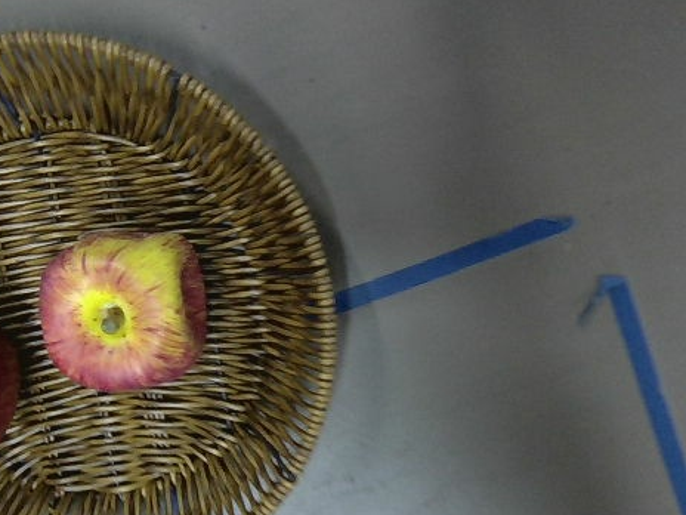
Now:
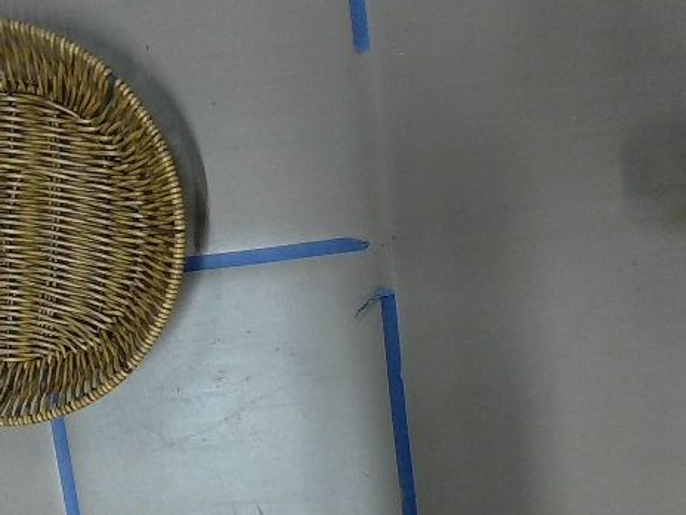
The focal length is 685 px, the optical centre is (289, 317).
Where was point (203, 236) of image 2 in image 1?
[337, 264]
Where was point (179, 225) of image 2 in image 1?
[317, 259]
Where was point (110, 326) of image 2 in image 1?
[244, 416]
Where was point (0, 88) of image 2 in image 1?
[23, 133]
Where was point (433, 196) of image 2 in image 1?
[658, 126]
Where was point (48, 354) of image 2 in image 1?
[169, 471]
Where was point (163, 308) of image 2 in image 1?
[320, 380]
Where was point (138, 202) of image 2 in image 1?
[241, 239]
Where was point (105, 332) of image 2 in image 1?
[239, 425]
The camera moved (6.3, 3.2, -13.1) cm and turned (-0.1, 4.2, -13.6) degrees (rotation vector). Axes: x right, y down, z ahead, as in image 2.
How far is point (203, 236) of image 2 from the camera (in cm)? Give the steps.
Match in image 1: (337, 264)
Lens distortion: small
Without the rotation = (337, 264) rotated by (0.1, -4.2, 13.6) degrees = (298, 270)
Parallax in x = 298 − 203 = 95 px
Pixels from centre = 298 − 289 = 9 px
Depth = (focal length × move right − pixels from centre × move ahead) / parallax = (685 × 6.3 − 9 × (-13.1)) / 95 = (4315.5 − (-117.9)) / 95 = 4433.4 / 95 = 46.7 cm
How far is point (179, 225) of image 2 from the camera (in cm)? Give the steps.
Match in image 1: (317, 259)
Lens distortion: small
Without the rotation = (317, 259) rotated by (0.1, -4.2, 13.6) degrees = (280, 260)
Parallax in x = 280 − 179 = 101 px
Pixels from centre = 280 − 289 = -9 px
Depth = (focal length × move right − pixels from centre × move ahead) / parallax = (685 × 6.3 − (-9) × (-13.1)) / 101 = (4315.5 − 117.9) / 101 = 4197.6 / 101 = 41.6 cm
